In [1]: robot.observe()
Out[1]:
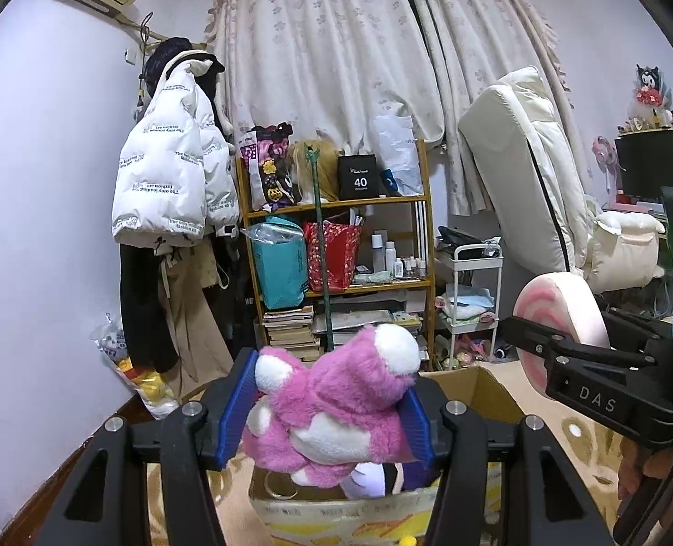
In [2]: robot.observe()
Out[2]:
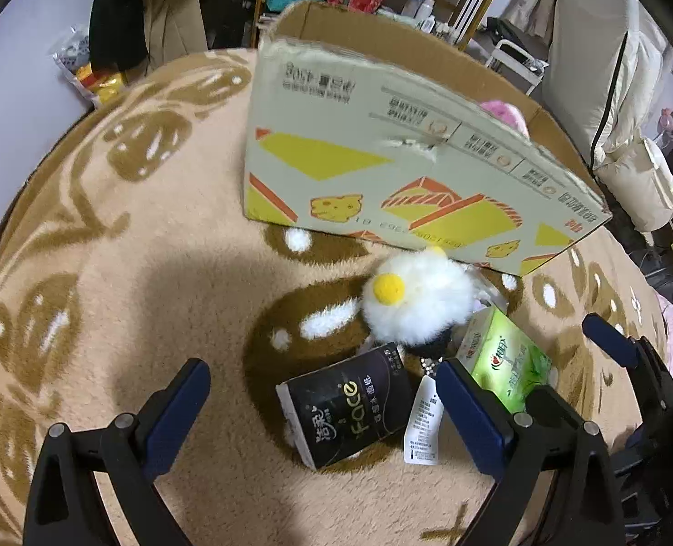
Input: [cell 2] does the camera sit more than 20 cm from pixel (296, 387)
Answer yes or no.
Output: no
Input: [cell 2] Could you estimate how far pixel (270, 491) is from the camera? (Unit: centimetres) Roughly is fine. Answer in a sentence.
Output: Along the camera's viewing axis, pixel (270, 491) is 11 cm out.
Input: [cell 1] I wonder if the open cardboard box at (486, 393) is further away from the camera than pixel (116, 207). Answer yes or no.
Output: no
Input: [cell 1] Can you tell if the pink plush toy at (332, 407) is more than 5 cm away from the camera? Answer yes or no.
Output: yes
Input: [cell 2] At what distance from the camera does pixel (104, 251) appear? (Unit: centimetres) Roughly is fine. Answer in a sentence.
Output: In camera coordinates, pixel (104, 251) has a depth of 13 cm.
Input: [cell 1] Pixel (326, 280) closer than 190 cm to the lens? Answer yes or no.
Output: yes
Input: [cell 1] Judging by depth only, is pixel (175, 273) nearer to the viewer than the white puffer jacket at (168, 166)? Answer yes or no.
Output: no
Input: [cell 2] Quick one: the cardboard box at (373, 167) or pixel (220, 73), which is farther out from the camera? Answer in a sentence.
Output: Of pixel (220, 73) and the cardboard box at (373, 167), the one with the larger depth is pixel (220, 73).
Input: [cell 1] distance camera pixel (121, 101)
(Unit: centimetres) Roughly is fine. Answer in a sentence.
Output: In camera coordinates, pixel (121, 101) has a depth of 84 cm.
